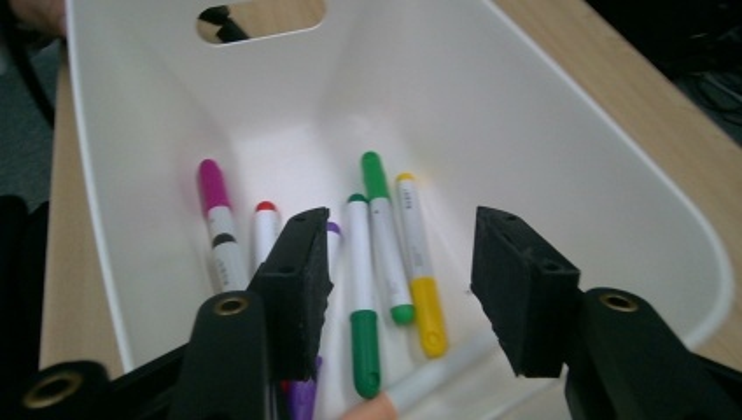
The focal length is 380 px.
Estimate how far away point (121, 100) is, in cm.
17.9
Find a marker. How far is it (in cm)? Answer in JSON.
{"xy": [429, 314], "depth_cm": 22.9}
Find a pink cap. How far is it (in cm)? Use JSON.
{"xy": [214, 196], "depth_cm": 25.9}
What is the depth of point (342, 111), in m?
0.318
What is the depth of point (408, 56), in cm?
26.4
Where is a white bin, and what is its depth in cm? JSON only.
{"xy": [419, 81], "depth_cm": 26.6}
